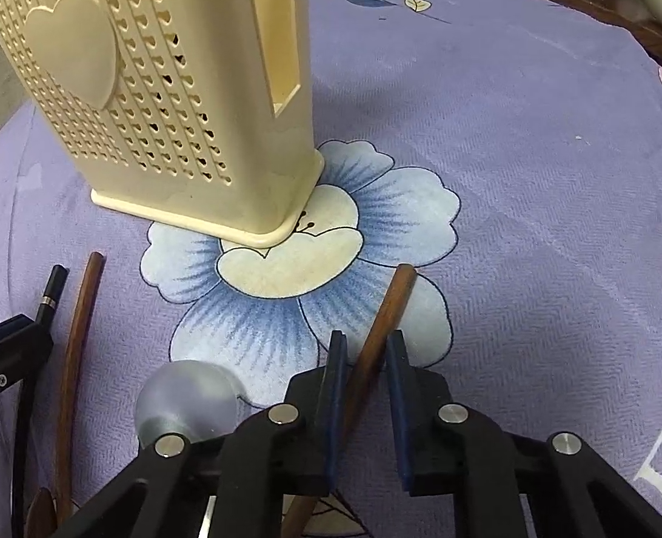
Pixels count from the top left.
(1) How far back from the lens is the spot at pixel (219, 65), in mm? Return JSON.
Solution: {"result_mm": 87}
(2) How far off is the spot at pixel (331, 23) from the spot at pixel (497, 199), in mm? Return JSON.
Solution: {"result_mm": 238}
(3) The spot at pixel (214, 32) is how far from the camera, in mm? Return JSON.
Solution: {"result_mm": 78}
